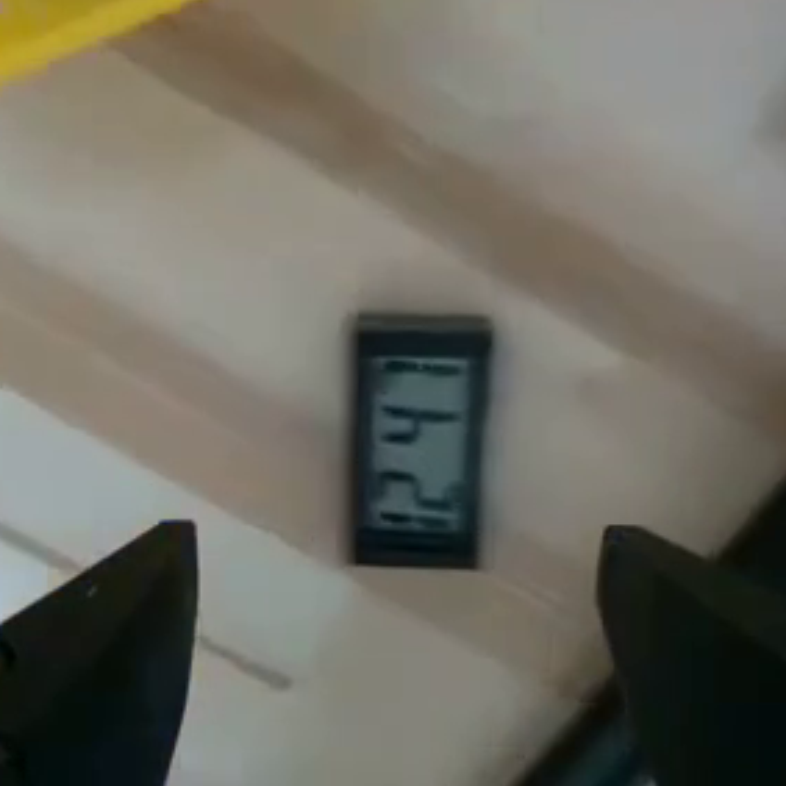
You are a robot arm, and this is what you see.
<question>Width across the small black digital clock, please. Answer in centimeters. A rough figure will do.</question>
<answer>I'd put it at 3 centimeters.</answer>
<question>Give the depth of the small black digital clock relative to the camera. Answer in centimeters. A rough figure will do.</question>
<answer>Maybe 22 centimeters.</answer>
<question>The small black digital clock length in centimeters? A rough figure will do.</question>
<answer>My estimate is 6 centimeters.</answer>
